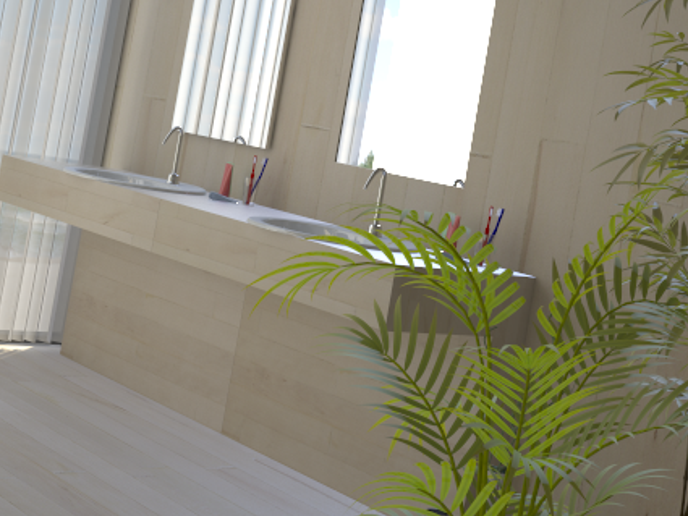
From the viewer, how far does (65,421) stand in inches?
191

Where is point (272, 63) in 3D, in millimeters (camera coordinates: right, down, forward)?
(-259, -703, 5165)

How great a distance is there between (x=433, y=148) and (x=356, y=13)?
64 cm

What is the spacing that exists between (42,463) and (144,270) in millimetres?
1338

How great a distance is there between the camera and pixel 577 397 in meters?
2.41

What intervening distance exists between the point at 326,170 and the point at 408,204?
46 centimetres

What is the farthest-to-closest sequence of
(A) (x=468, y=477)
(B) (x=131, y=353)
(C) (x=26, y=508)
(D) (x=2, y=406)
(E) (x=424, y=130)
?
(B) (x=131, y=353) → (D) (x=2, y=406) → (E) (x=424, y=130) → (C) (x=26, y=508) → (A) (x=468, y=477)

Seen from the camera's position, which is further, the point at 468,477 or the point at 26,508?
the point at 26,508

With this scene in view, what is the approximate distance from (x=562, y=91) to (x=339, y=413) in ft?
4.07

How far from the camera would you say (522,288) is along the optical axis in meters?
4.08

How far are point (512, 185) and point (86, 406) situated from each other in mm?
1799

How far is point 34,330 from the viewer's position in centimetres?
594

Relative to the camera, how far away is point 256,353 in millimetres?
4907

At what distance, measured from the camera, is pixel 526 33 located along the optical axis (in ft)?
13.8

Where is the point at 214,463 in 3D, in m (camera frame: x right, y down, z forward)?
(-0.40, 0.63, 4.62)

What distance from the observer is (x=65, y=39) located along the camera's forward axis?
5771 millimetres

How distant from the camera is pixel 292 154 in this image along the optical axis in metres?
5.07

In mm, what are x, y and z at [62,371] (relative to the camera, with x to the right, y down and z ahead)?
(-1074, 424, 5637)

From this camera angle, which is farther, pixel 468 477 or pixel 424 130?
pixel 424 130

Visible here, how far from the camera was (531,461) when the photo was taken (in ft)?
7.35

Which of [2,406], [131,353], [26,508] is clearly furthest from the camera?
[131,353]

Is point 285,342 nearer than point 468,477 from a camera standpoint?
No

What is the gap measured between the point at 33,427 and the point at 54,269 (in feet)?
4.58
